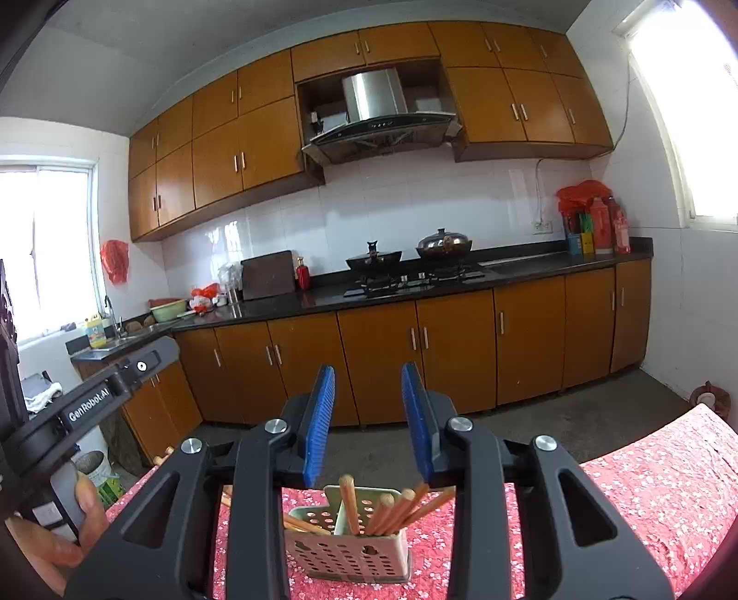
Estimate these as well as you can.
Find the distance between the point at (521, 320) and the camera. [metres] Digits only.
1.27

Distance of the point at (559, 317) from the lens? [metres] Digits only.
1.23

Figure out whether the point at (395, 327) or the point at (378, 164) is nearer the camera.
point at (395, 327)

